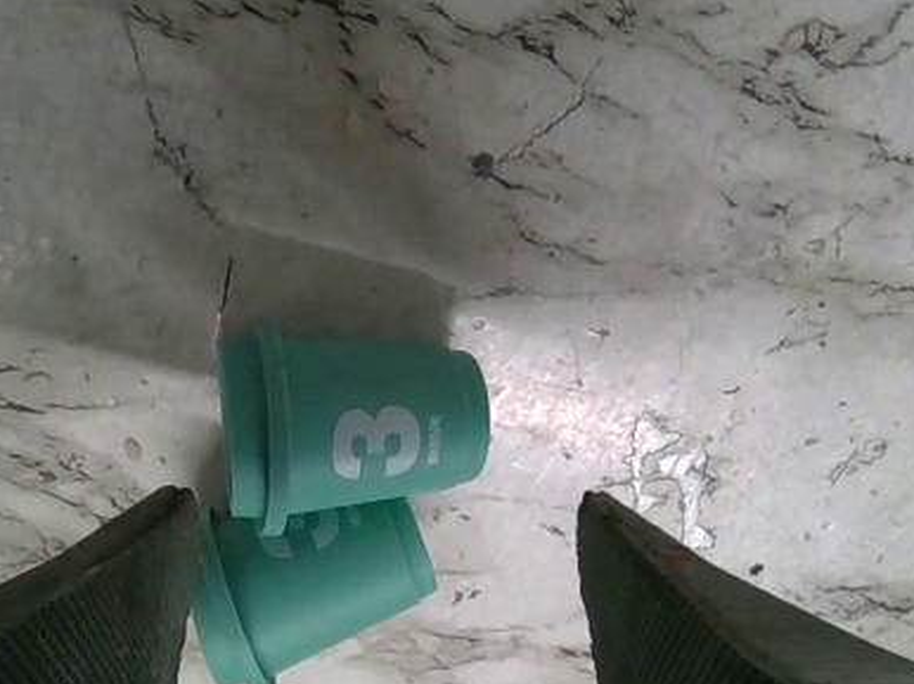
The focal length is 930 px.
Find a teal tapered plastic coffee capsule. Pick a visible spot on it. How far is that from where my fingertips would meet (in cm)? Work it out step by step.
Where the fingertips would meet: pixel (355, 508), depth ≈ 15.0 cm
Teal tapered plastic coffee capsule: pixel (335, 422), depth ≈ 14.5 cm
Ahead = object depth - fingertip depth = 14.5 - 15.0 = -0.5 cm
Right of the fingertips ≈ -0.3 cm
Down from the fingertips ≈ -1.4 cm
Straight-line distance = sqrt(ahead^2 + right^2 + down^2) = sqrt((-0.5)^2 + (-0.3)^2 + (-1.4)^2) = 1.5 cm
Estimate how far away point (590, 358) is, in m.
0.178
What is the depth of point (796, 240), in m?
0.169
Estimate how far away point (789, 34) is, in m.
0.151
